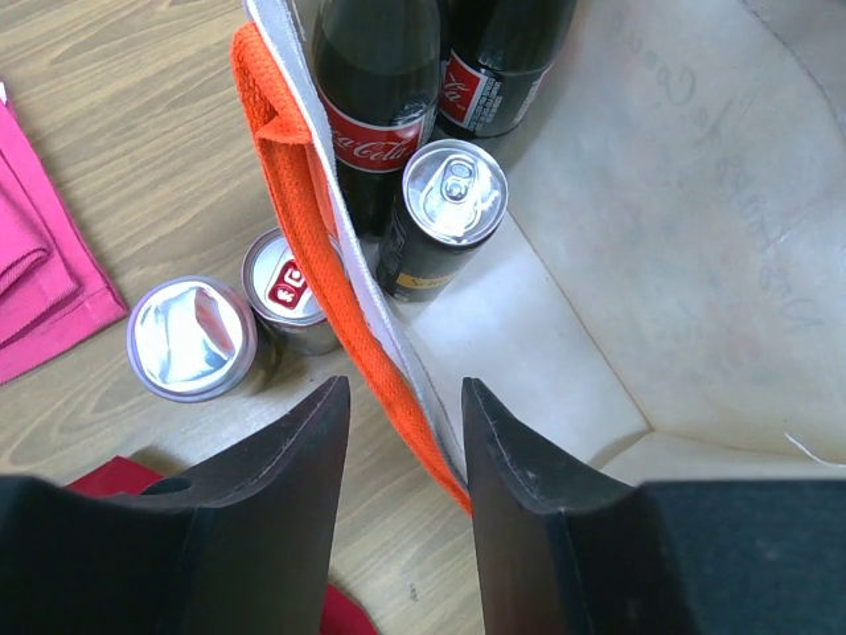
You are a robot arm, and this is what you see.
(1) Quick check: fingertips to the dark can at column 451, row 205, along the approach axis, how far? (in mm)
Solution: 125 mm
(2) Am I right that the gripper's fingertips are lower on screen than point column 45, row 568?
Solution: no
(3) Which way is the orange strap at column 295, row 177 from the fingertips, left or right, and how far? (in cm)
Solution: left 3.1 cm
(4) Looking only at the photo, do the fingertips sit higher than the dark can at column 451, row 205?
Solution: no
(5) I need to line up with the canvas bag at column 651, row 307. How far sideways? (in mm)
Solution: right 152 mm
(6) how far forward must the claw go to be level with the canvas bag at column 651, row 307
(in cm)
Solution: 14.1 cm
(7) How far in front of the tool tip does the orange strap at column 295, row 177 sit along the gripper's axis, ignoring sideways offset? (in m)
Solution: 0.046 m
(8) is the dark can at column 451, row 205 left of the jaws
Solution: no
